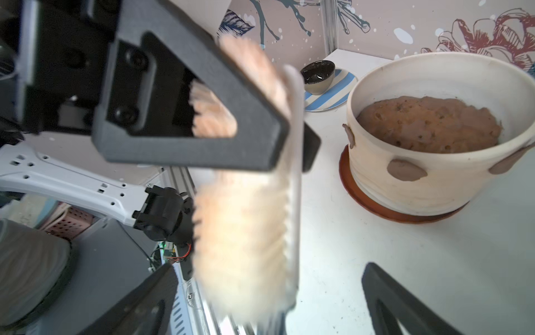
In the left-right direction, the brown saucer at (372, 206) is displaced from the claw by 18.5 cm to the right.
Lining my fingers up with the cream ceramic pot at (433, 185) takes a sideways move of 20.3 cm to the right.
Ignoring sideways offset, the brown saucer at (372, 206) is ahead of the fingertips along the gripper's axis by 21.0 cm.
